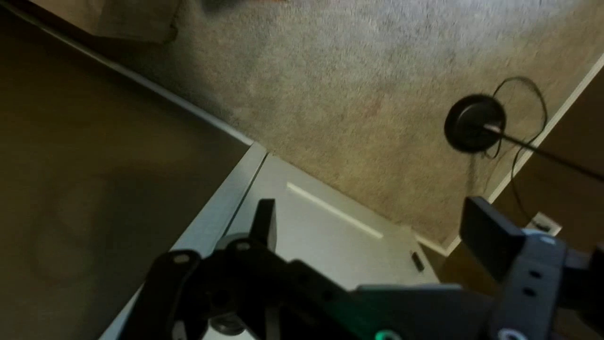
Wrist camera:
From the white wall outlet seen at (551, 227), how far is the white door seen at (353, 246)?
Best guess: 555mm.
